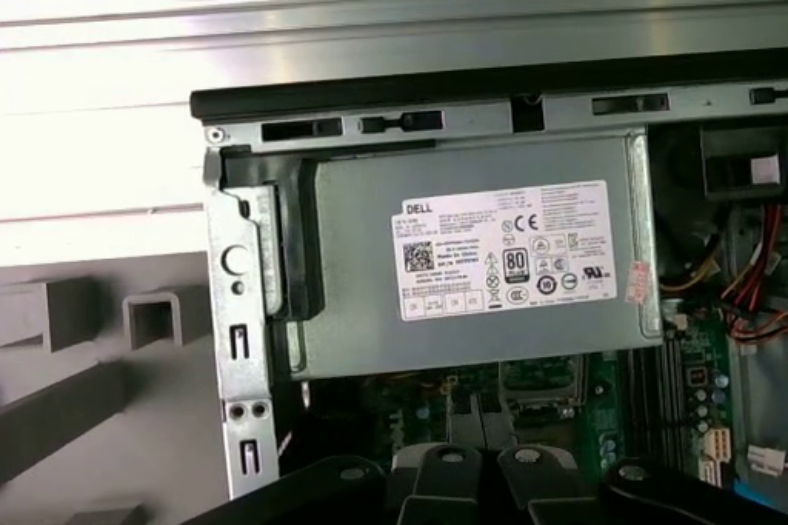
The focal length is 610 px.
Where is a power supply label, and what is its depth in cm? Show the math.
Pixel: (500, 247)
Edges: (396, 261), (613, 238)
Size in the image = √((613 − 396)² + (261 − 238)²) = 218 px
Physical size ≈ 7.8 cm
Depth = focal length × physical size ÷ size in the image = 610 × 7.8 ÷ 218 = 21.8 cm
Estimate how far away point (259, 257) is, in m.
0.199
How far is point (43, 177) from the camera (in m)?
0.365
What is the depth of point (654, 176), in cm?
37.1
